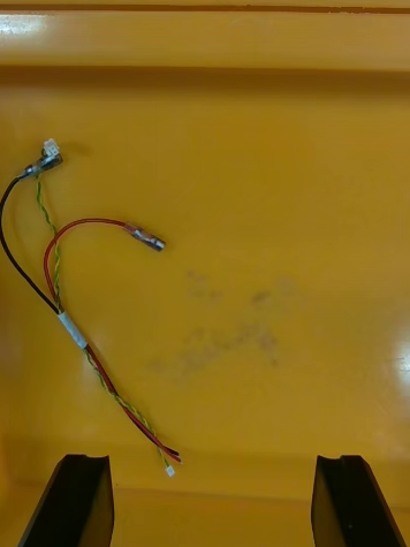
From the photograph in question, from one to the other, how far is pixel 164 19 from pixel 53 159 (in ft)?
0.343

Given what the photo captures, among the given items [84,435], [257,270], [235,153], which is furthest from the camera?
[84,435]

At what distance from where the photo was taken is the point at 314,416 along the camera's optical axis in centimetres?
27.1

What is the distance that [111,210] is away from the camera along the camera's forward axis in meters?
0.222

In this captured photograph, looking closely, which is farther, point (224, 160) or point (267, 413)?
point (267, 413)

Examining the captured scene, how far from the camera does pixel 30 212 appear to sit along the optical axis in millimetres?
226

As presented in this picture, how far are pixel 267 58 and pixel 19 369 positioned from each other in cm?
22.7

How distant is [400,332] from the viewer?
0.792 feet

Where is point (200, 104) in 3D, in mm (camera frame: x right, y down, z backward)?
(-2, -74, -196)

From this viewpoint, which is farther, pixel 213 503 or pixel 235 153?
pixel 213 503

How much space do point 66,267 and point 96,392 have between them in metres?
0.083

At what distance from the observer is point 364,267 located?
22.5cm

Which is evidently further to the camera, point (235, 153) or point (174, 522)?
point (174, 522)

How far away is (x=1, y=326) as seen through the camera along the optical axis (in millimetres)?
260

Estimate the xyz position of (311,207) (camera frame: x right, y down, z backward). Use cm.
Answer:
(5.0, -3.1, -21.3)

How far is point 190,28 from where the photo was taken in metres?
0.127

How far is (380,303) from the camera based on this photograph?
234 millimetres

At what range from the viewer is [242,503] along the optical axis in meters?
0.304

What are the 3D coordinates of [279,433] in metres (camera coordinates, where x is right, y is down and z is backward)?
(0.045, 0.097, -0.279)

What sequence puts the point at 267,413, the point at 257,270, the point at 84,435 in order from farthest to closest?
the point at 84,435 → the point at 267,413 → the point at 257,270

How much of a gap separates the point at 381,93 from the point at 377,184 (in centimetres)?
4.0

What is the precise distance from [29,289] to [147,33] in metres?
0.162
